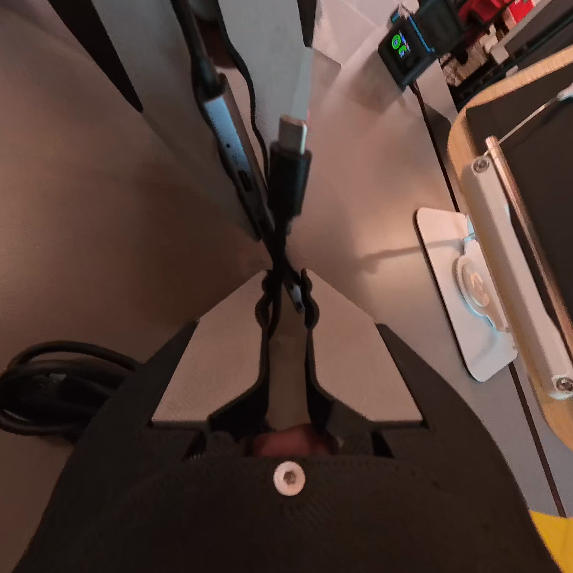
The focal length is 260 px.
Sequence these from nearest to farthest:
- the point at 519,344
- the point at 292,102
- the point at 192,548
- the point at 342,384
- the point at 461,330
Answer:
the point at 192,548, the point at 342,384, the point at 292,102, the point at 519,344, the point at 461,330

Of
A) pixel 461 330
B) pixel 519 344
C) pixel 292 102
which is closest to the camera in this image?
pixel 292 102

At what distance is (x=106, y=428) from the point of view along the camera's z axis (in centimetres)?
6.1

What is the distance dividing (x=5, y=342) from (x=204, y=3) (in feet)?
0.51

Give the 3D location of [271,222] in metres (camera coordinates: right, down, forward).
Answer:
(-0.006, -0.026, 0.109)

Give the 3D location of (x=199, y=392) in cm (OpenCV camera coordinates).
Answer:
(-2.3, 2.8, 6.9)

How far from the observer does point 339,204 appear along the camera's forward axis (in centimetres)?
26.3

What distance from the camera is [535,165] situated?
0.755ft

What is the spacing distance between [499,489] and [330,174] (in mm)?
267

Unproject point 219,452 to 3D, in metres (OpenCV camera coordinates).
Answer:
(-0.014, 0.036, 0.056)

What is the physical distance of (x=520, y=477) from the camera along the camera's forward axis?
0.963 feet

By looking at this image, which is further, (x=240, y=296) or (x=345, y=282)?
(x=345, y=282)

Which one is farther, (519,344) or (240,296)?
(519,344)

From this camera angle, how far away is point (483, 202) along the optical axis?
0.23 m

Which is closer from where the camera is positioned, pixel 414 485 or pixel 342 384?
pixel 414 485

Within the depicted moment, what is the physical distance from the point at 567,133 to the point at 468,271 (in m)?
0.17

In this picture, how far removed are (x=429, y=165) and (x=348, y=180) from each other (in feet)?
0.70

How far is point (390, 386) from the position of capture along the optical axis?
0.07m

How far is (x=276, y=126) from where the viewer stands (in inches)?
3.88

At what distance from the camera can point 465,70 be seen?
295.2cm

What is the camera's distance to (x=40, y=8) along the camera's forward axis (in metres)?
0.16

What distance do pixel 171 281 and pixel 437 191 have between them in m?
0.41

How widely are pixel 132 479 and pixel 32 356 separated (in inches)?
3.62
